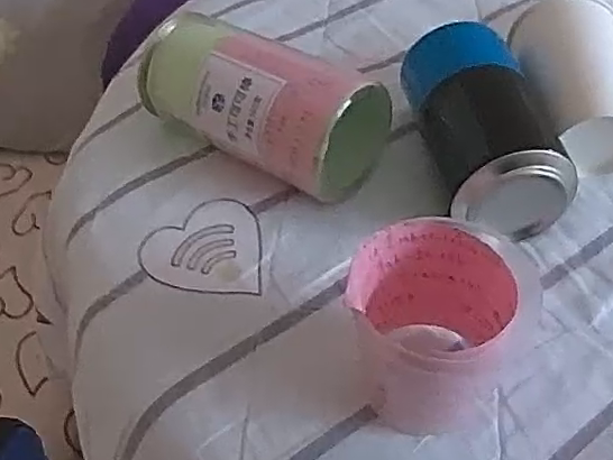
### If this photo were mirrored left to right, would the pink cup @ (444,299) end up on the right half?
No.

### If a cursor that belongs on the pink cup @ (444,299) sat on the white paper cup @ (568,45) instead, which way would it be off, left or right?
Right.

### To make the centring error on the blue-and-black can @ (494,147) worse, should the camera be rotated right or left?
Left.

